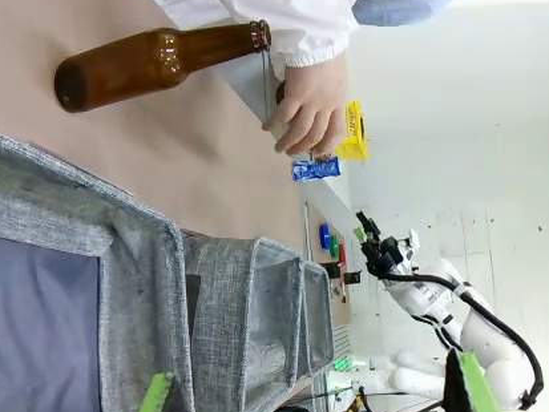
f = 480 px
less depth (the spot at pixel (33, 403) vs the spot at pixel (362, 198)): spot at pixel (33, 403)
